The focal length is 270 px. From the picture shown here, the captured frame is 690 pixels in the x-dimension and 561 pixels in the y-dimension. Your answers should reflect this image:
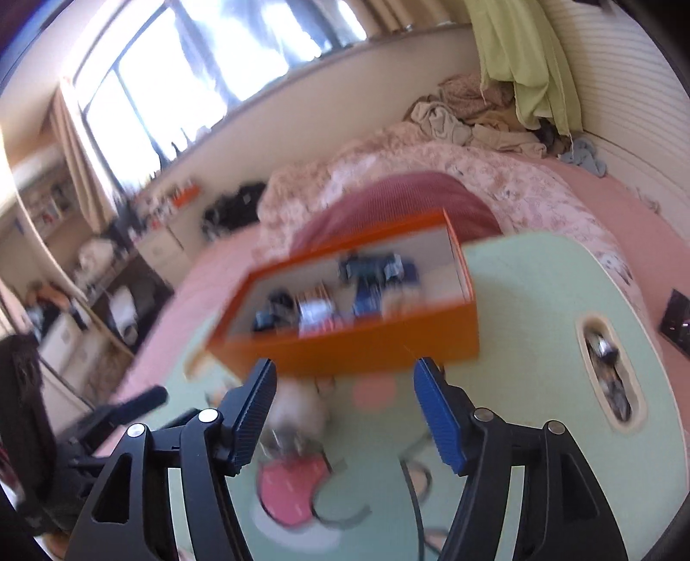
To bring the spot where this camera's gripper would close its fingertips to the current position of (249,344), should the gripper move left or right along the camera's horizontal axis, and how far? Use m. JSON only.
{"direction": "left", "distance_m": 0.082}

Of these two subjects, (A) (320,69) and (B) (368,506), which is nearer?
(B) (368,506)

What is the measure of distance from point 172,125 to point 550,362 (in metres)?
2.045

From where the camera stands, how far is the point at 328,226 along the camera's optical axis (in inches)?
16.72

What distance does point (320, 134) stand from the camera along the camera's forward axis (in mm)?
1119

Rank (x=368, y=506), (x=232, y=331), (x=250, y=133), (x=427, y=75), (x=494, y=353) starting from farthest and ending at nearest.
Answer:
(x=250, y=133)
(x=427, y=75)
(x=232, y=331)
(x=494, y=353)
(x=368, y=506)

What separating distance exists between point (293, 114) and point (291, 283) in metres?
1.155

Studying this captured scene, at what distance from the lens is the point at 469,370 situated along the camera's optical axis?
182 millimetres

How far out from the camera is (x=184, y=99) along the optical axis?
1109mm

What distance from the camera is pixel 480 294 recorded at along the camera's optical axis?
233mm

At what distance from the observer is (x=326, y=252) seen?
0.293 metres

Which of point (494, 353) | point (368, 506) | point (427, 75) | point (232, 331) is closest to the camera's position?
point (368, 506)

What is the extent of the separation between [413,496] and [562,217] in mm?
499

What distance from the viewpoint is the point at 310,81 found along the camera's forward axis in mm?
951

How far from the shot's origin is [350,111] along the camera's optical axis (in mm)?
1022

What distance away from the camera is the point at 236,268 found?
0.992m

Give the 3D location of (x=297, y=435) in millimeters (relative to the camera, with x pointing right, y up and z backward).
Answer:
(-36, -108, -178)

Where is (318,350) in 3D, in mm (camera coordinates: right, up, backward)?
(-20, -44, -198)

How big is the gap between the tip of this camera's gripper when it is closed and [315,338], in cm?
6.3

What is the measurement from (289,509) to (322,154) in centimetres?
133.6

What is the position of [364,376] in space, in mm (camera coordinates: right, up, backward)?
(17, -71, -217)

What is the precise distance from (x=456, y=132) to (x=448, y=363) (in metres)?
1.044

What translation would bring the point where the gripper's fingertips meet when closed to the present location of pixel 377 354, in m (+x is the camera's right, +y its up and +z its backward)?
(0.023, -0.009, -0.060)

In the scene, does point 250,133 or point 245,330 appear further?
point 250,133

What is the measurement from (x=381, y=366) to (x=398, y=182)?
0.991 ft

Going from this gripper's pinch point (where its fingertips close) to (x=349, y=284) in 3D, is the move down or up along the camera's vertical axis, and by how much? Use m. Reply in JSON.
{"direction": "up", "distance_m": 0.046}

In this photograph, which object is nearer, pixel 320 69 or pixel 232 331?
pixel 232 331
